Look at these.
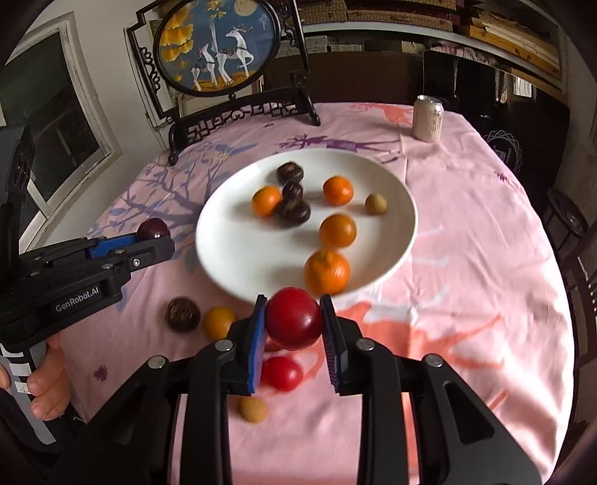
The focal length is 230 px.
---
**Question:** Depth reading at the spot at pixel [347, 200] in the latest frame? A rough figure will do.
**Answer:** 27 centimetres

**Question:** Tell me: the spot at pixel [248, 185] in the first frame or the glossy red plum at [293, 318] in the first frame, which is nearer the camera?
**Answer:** the glossy red plum at [293, 318] in the first frame

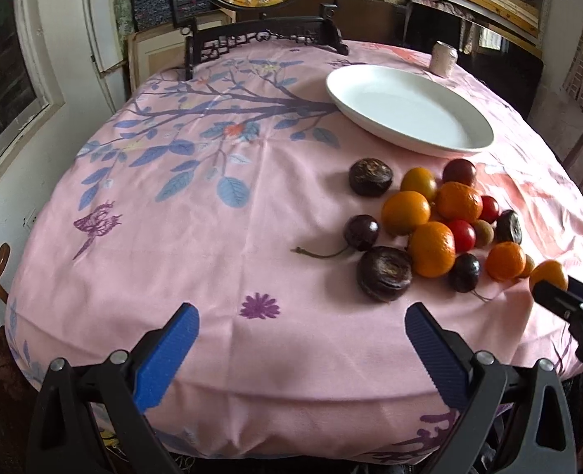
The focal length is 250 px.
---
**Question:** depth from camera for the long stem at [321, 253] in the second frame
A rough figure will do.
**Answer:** 19 centimetres

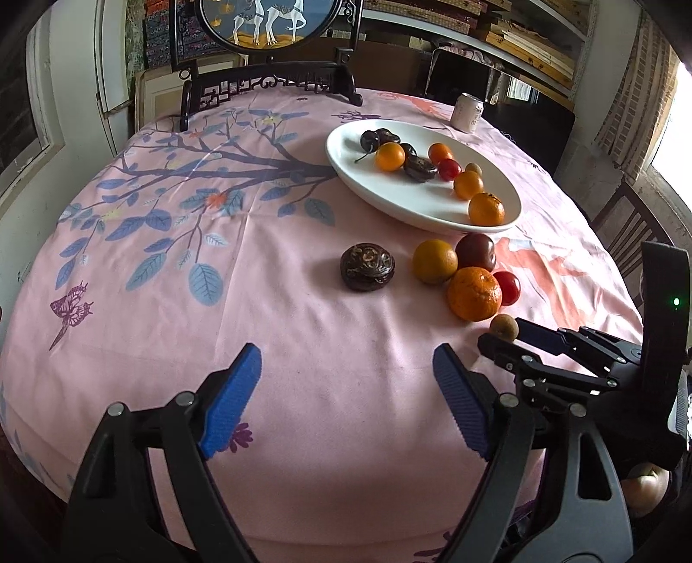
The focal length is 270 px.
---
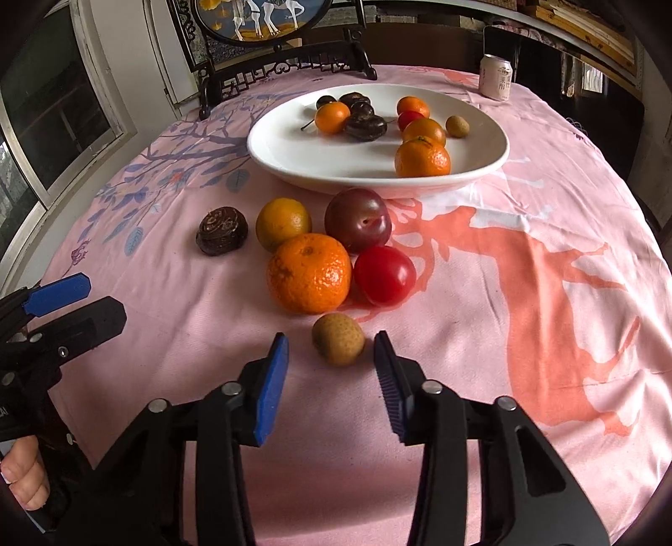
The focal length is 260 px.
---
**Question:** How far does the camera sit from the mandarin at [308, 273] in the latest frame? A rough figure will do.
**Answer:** 12 centimetres

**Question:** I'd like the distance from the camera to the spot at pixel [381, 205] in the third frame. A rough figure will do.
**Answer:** 23 centimetres

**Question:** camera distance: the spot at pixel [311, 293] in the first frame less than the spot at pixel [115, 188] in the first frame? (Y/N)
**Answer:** Y

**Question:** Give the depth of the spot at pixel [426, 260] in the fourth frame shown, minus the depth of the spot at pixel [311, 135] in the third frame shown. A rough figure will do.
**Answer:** -21 centimetres

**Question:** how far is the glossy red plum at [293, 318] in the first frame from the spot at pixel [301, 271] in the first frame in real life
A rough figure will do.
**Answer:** 13 centimetres

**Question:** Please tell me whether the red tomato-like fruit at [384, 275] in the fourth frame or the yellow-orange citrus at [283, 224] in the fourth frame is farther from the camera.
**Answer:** the yellow-orange citrus

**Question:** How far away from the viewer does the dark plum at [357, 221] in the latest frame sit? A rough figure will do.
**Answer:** 14 centimetres

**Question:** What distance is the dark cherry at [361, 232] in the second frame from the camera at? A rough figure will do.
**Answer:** 17 centimetres

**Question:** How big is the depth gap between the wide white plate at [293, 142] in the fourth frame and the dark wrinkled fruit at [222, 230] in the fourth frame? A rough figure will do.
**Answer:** 8 centimetres

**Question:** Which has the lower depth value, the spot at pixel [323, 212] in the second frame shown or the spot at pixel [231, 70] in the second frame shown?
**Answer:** the spot at pixel [323, 212] in the second frame shown

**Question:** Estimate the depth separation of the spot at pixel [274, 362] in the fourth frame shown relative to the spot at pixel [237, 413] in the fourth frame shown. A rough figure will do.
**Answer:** 3 centimetres

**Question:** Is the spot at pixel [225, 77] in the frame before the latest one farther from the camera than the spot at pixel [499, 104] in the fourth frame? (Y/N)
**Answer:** Y

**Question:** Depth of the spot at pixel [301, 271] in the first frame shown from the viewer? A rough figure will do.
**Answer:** 23 centimetres

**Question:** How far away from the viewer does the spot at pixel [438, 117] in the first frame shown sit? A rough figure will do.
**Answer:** 33 centimetres

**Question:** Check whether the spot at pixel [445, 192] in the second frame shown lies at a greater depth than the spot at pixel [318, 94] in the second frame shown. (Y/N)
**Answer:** N

